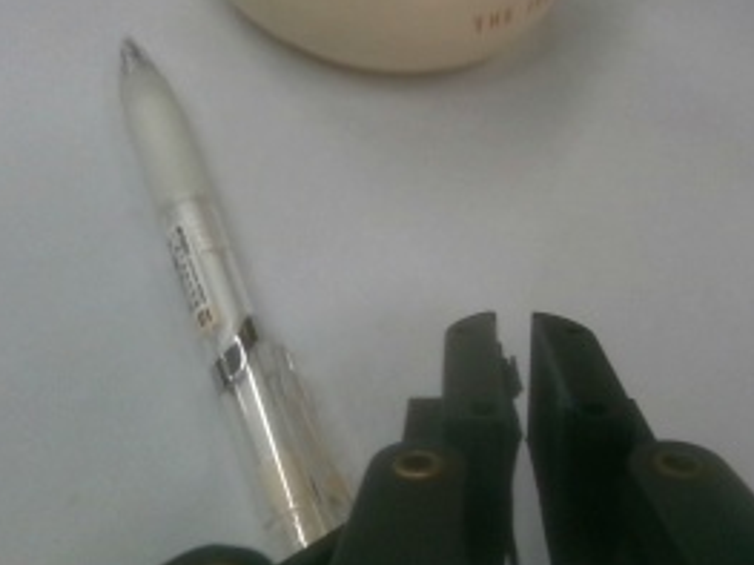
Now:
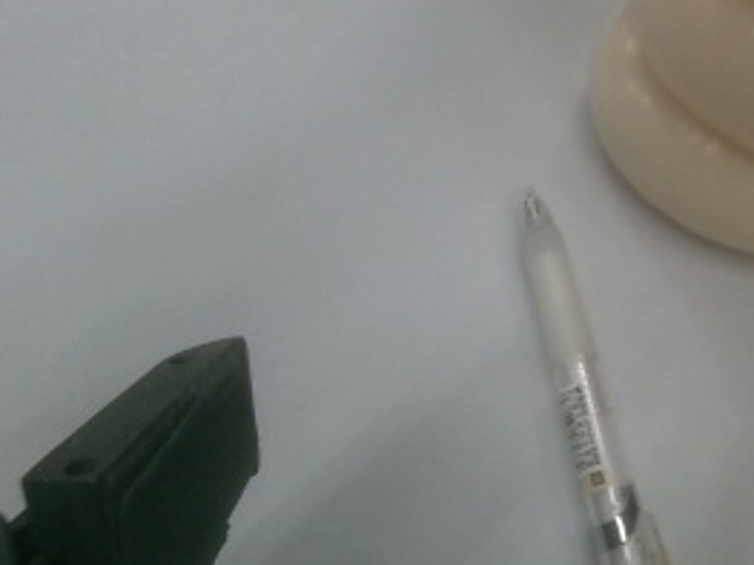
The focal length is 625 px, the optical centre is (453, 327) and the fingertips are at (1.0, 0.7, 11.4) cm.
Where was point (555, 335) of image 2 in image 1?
[157, 177]
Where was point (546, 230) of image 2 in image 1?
[145, 76]
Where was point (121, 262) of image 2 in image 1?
out of view
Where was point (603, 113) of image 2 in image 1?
out of view
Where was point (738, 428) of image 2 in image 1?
[387, 245]
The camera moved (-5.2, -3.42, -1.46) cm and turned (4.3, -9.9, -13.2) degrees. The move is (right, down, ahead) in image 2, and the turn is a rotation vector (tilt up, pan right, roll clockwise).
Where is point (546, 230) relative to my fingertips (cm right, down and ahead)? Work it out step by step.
Same point in image 1: (145, 76)
Lens distortion: small
With the camera's turn undone = (145, 76) rotated by (-4.3, 9.9, 13.2) degrees = (329, 95)
Shift in x = 329 - 546 = -217 px
Pixels from centre = 329 - 453 = -124 px
Depth = (focal length * move right - pixels from centre * move ahead) / shift = (625 * (-5.2) - (-124) * (-1.46)) / (-217) = (-3250 - 181.04) / (-217) = -3431.04 / (-217) = 15.8 cm
Right of the camera = (x - centre x) * depth / focal length = (546 - 453) * 15.8 / 625 = 2.4 cm
Down from the camera = (y - centre y) * depth / focal length = (230 - 327) * 15.8 / 625 = -2.5 cm
Offset = (right, down, depth) - fingertips = (2.4, -2.5, 15.8) - (1.0, 0.7, 11.4) = (1.4, -3.2, 4.4) cm
Between the fingers? no
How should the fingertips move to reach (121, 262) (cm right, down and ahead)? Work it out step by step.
Same point in image 1: out of view, so can't triangulate
Depth ≈ 15.5 cm
Right of the camera = (x - centre x) * depth / focal length = (121 - 453) * 15.5 / 625 = -8.2 cm
Down from the camera = (y - centre y) * depth / focal length = (262 - 327) * 15.5 / 625 = -1.6 cm
Offset = (right, down, depth) - fingertips = (-8.2, -1.6, 15.5) - (1.0, 0.7, 11.4) = (-9.2, -2.3, 4.1) cm
Between the fingers? no
